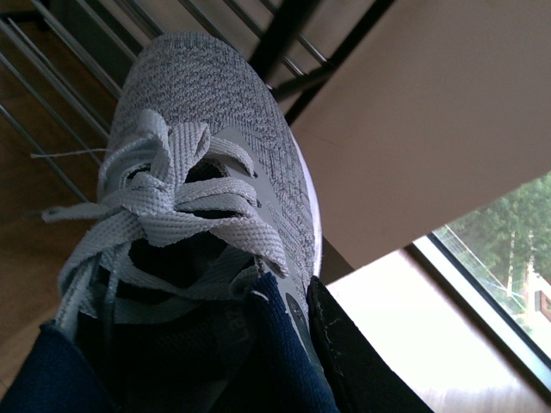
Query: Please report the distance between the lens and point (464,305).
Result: 1187 mm
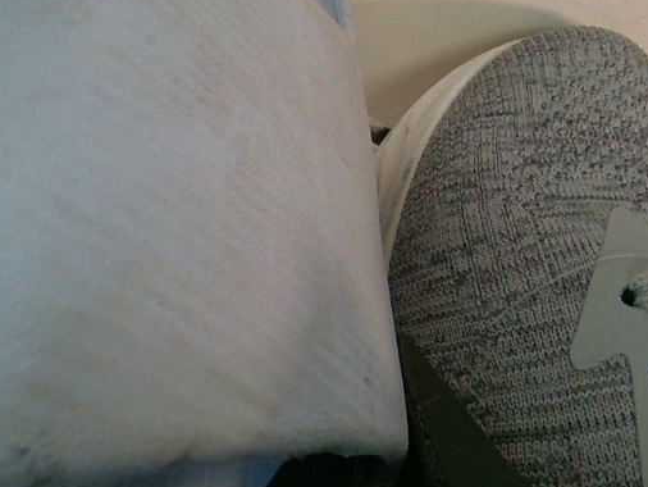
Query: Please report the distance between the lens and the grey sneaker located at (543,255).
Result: 99 mm
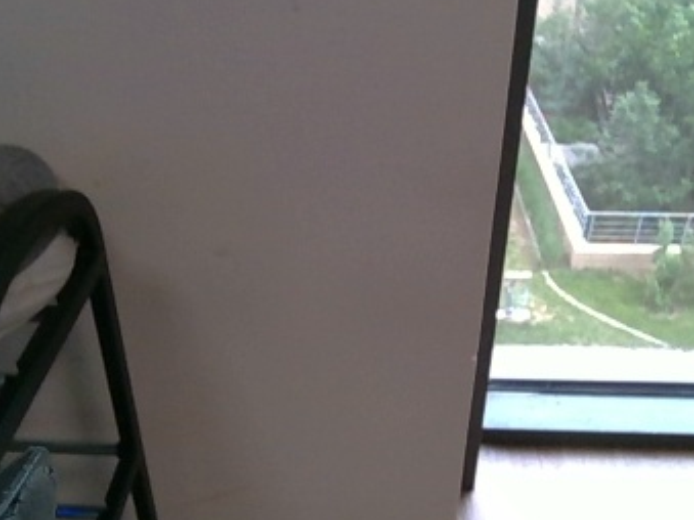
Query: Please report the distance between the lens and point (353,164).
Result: 510 mm
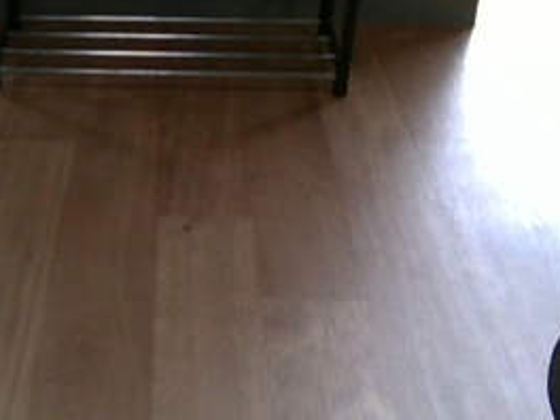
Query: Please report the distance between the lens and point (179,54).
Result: 1296 mm
